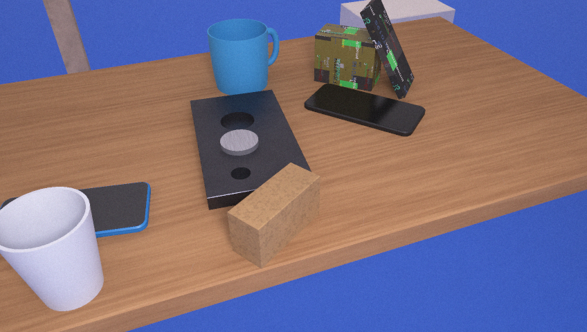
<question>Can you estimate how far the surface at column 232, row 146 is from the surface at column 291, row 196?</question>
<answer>14.3 centimetres</answer>
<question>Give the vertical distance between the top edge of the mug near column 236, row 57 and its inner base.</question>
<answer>8.4 centimetres</answer>
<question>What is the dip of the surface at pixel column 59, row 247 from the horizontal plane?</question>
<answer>83°</answer>
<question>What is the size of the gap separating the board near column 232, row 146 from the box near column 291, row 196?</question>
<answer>0.8 centimetres</answer>
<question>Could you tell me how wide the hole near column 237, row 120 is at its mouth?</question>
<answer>4.4 centimetres</answer>
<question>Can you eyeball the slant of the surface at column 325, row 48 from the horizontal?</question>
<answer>90°</answer>
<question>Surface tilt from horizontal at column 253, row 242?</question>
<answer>90°</answer>
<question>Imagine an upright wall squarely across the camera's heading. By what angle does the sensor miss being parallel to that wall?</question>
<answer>38°</answer>
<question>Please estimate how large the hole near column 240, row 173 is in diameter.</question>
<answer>2.2 centimetres</answer>
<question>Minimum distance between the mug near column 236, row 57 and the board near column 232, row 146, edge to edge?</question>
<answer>2.1 centimetres</answer>
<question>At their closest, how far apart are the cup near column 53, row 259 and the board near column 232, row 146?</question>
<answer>11.7 centimetres</answer>
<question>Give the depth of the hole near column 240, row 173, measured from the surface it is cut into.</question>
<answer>1.0 centimetres</answer>
